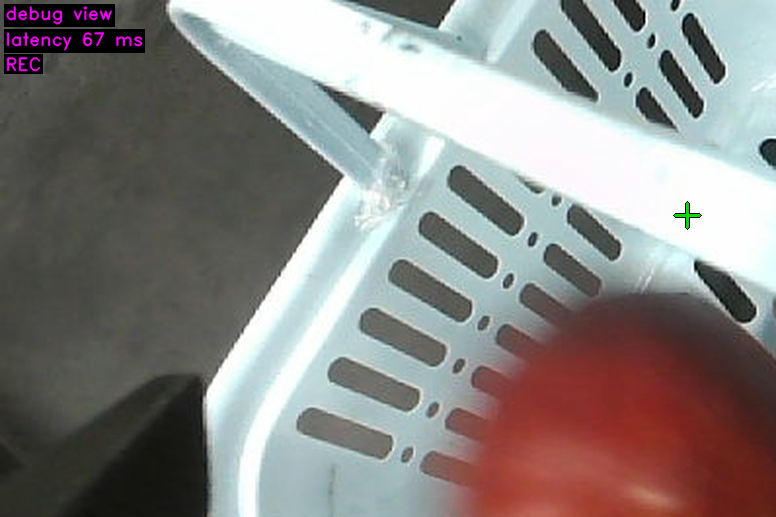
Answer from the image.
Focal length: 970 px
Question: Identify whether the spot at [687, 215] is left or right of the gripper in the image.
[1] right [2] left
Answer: 1

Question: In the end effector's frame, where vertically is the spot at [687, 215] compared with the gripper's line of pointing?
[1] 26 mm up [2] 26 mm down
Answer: 1

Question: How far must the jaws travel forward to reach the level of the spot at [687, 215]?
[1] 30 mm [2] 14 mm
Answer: 2

